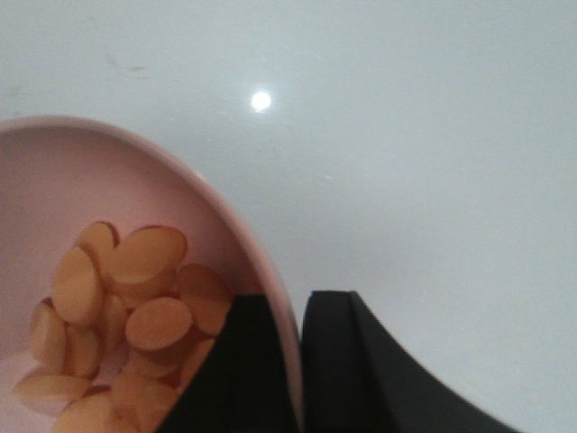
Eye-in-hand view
Operator: How far back from the lens is the spot at pixel (554,237)? Reply in plain English.
Robot: The spot at pixel (554,237) sits about 25.5 cm away.
Operator: How far is it from the spot at pixel (378,415) over to the spot at pixel (347,302)? Reply in plain English.
Robot: Roughly 3.9 cm.
Operator: How long would a straight line from the spot at pixel (233,202) to the spot at pixel (91,388) be? Reply in plain English.
Robot: 14.5 cm or so.
Operator: Which is further into the scene, the spot at pixel (378,415) or the spot at pixel (347,302)? Reply in plain English.
Robot: Farther: the spot at pixel (347,302)
Operator: Distance from camera to the spot at pixel (91,388): does it exceed 11 cm?
Robot: Yes
